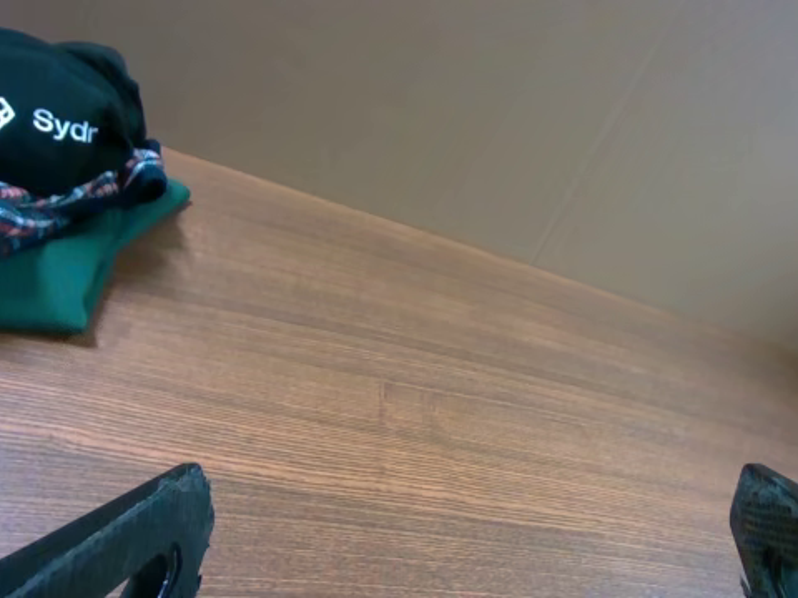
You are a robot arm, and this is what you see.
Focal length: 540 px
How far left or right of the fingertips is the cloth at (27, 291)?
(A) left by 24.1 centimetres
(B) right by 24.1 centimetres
A
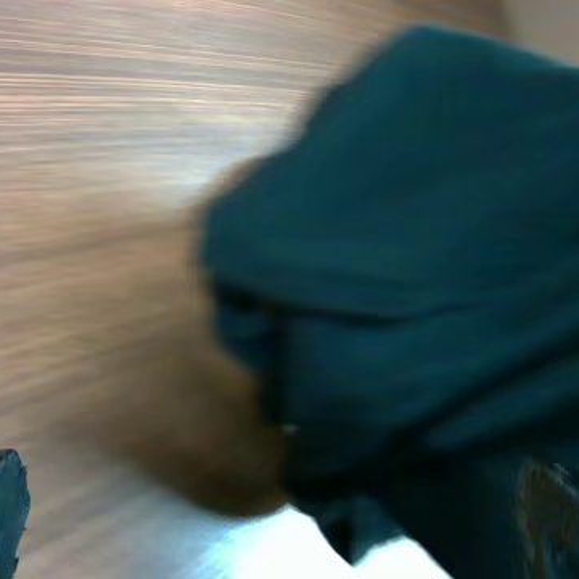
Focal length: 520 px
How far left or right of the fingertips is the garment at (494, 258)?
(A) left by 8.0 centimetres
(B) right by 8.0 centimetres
B
